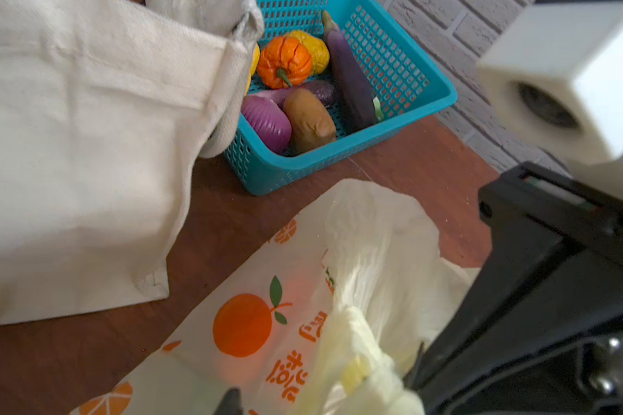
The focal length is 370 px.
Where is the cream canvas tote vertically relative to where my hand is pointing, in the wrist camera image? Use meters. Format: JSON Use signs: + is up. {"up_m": 0.048}
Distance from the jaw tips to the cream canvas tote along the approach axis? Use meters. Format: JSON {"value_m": 0.097}
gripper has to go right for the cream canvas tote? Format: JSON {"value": false}
